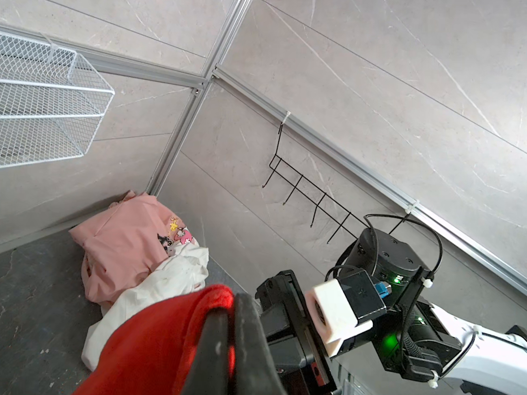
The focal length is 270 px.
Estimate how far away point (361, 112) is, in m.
0.687
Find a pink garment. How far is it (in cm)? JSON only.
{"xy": [126, 237], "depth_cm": 62.1}
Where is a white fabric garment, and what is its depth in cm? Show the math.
Pixel: (177, 277)
Edge pixels: (83, 348), (208, 250)
Apparent size = √((208 - 83)² + (348 - 250)²) = 159 px
True size ≈ 34.4 cm
Depth = focal length × true size / apparent size = 270 × 34.4 / 159 = 58.4 cm
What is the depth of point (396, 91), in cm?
64.8
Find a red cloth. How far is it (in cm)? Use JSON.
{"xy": [145, 370], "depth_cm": 8.7}
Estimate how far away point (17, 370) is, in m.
0.432
